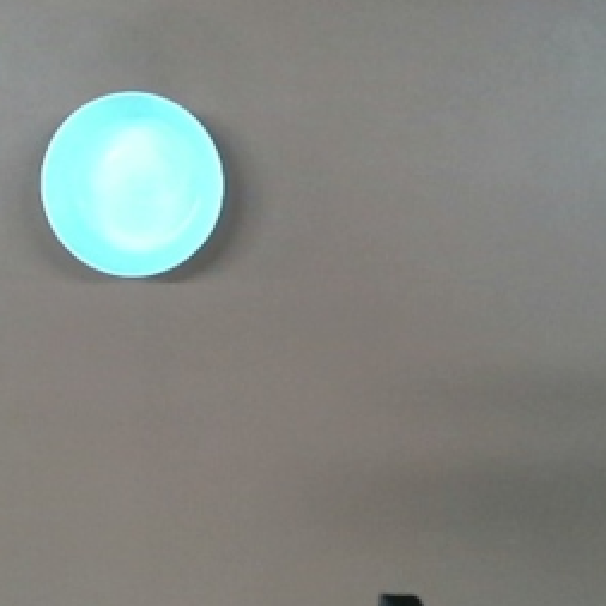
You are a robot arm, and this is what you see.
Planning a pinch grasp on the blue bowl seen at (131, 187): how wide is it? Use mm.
122
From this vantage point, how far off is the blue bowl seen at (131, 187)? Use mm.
559
